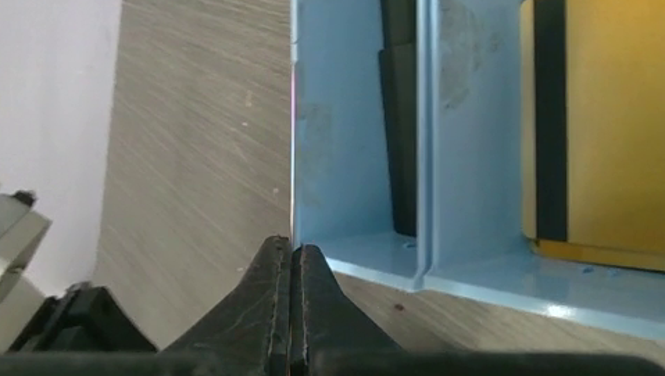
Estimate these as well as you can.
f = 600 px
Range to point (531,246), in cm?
about 22.5 centimeters

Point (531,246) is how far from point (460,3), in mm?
about 92 millimeters

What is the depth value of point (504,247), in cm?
about 21.8 centimeters

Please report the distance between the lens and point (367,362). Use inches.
about 1.4 inches

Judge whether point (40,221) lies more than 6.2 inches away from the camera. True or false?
true

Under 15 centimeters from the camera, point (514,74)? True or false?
false

